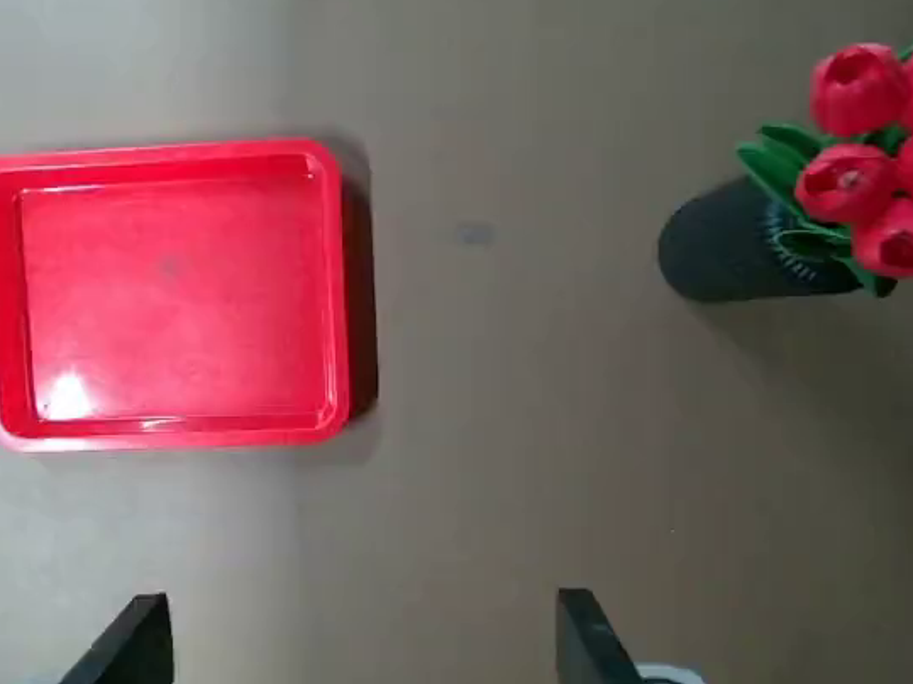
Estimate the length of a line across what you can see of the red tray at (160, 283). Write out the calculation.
Physical size ≈ 26.1 cm
Opposite edges: (154, 147), (165, 445)
Size in the image = sqrt((165 - 154)^2 + (445 - 147)^2) = 298 px
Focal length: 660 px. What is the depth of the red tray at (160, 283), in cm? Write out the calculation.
Depth = focal length * physical size / size in the image = 660 * 26.1 / 298 = 57.8 cm
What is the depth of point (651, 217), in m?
0.580
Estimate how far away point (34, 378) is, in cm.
61.2
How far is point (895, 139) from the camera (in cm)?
28.7
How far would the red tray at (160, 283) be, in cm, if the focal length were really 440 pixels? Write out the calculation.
Depth = focal length * physical size / size in the image = 440 * 26.1 / 298 = 38.5 cm
